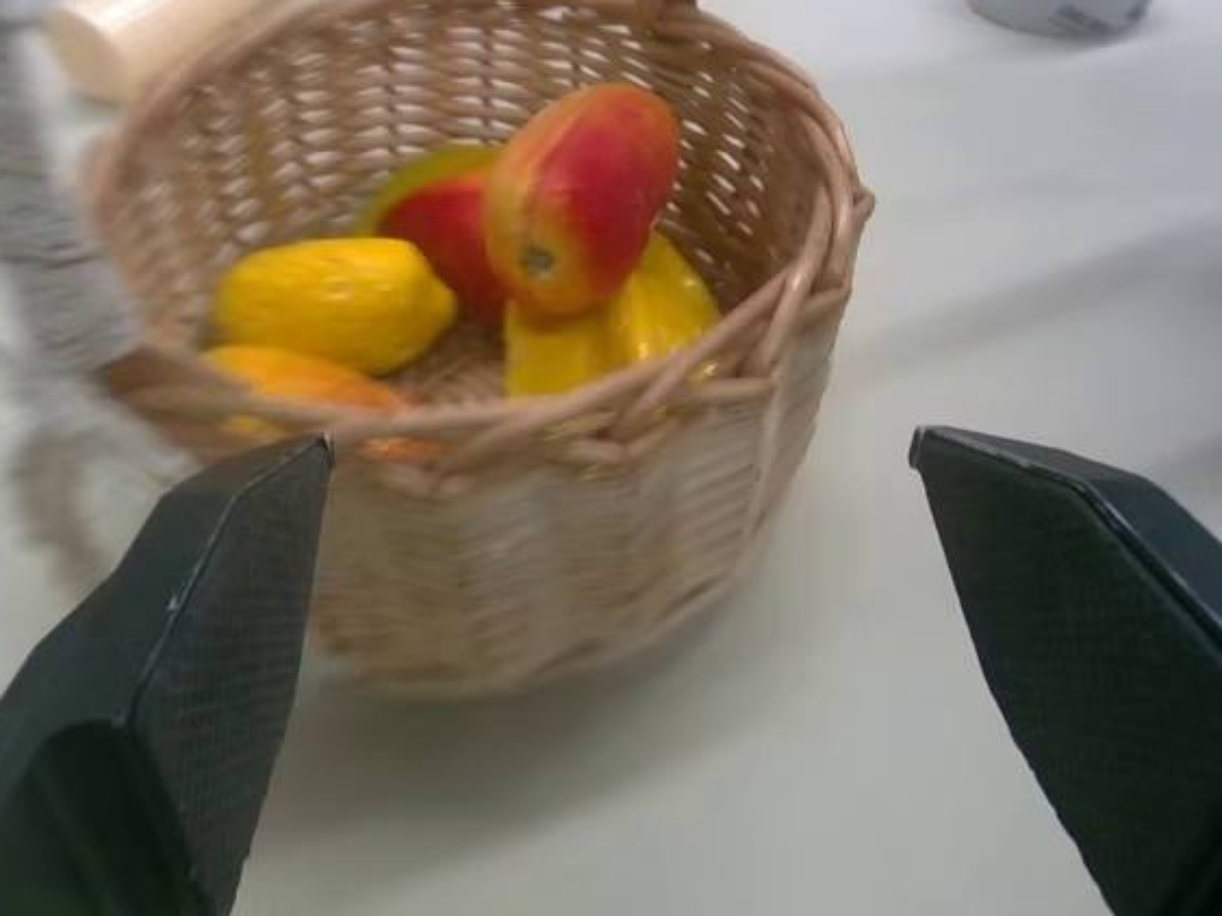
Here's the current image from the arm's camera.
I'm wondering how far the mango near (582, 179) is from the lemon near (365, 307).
8.0 centimeters
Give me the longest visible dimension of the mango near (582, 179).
6.8 centimeters
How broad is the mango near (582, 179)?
4.4 centimeters
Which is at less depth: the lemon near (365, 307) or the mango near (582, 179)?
the mango
